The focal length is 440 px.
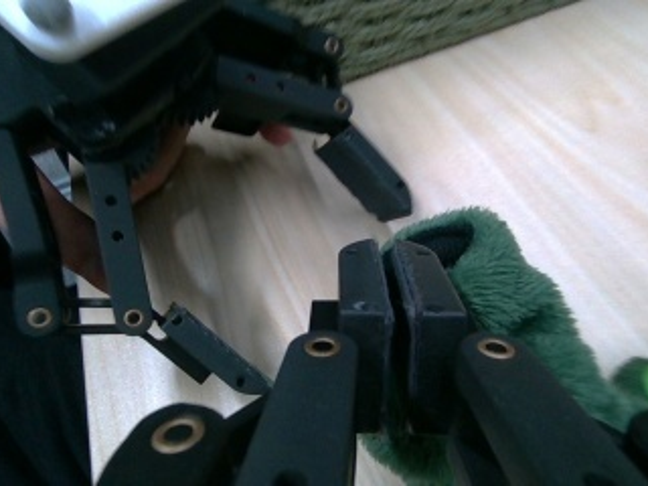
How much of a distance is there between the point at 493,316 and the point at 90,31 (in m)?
0.109

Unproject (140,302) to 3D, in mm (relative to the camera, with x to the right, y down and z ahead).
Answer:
(-52, 17, 126)

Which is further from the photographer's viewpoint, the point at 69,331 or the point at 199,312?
the point at 199,312

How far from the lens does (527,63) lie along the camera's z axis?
223mm

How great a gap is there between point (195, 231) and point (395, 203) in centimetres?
9.2

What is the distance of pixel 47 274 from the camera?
0.117m

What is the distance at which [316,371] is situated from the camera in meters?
0.062

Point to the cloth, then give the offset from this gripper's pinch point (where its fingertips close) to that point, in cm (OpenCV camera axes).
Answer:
(509, 294), offset (2.7, 0.5, -1.8)

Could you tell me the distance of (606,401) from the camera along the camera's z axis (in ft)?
0.268

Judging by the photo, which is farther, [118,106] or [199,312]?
[199,312]

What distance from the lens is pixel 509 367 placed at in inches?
2.44

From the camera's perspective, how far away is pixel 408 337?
76 millimetres

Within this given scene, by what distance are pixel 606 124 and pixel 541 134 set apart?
29 millimetres

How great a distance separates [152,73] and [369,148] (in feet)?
0.250

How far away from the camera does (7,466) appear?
23.1 cm

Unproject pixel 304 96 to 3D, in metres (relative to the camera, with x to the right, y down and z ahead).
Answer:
(-0.007, -0.051, 0.153)

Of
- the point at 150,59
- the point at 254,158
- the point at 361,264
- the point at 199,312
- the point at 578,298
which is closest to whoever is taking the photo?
the point at 361,264

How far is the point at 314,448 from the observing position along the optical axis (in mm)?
49
